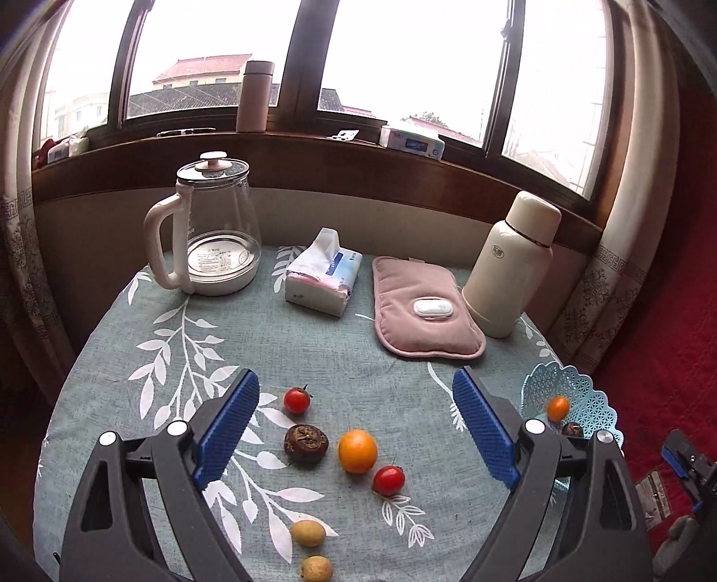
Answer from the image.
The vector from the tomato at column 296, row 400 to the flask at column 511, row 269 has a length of 14.3 in.
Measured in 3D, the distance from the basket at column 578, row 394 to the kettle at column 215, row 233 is 24.7 in.
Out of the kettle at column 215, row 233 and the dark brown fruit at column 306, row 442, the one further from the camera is the kettle.
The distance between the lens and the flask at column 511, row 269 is 15.2 in.
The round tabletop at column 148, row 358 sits 10.4 in from the camera.
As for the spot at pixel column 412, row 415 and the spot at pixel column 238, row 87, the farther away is the spot at pixel column 238, row 87.
